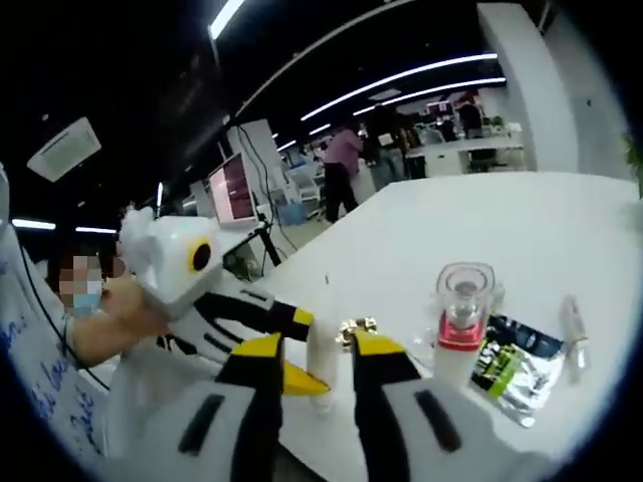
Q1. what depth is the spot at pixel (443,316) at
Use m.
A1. It's about 0.12 metres away.

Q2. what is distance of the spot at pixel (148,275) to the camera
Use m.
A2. Somewhere near 0.12 metres.

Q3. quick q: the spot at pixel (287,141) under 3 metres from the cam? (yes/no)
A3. No

